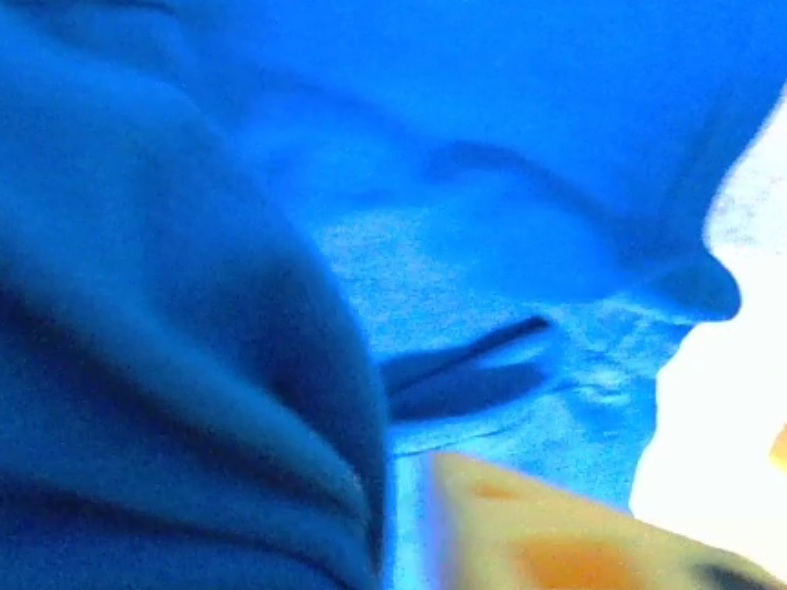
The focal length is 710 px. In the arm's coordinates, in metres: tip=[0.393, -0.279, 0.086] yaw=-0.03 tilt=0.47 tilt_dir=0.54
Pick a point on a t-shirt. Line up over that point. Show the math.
T-shirt: pixel (71, 339)
Where the gripper would land: (214, 321)
Error right in the image ≈ -0.031 m
Error up in the image ≈ 0.028 m, ignoring height (the point only appears below the landing spot because of the viewpoint)
Image right, in the arm's axes = (cos(yaw), sin(yaw)) = (cos(-0.03), sin(-0.03)) = (1.000, -0.030)
Image up, in the arm's axes = (-sin(yaw), cos(yaw)) = (0.030, 1.000)
Move = error right × image right + error up × image up = -0.031 × (1.000, -0.030) + 0.028 × (0.030, 1.000) = (-0.030, 0.029) m
Goal = tip + move = (0.393, -0.279) + (-0.030, 0.029) = (0.363, -0.250) m
Length of the move = √((-0.030)² + 0.029²) = 0.042 m
Lined up already (within 0.02 m)? 0.042 ≥ 0.02, so no
